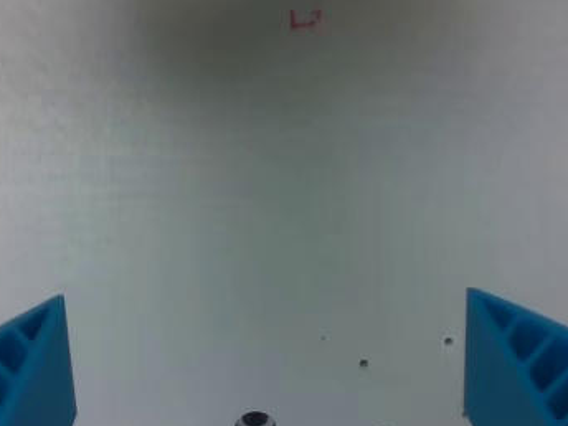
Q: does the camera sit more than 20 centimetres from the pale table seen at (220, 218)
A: yes
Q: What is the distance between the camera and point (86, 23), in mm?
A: about 301 millimetres
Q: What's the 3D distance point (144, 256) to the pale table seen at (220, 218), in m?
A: about 0.029 metres
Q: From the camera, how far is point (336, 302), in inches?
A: about 13.4 inches
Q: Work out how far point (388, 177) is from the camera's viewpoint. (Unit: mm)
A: about 324 millimetres
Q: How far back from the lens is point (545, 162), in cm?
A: about 32.5 centimetres
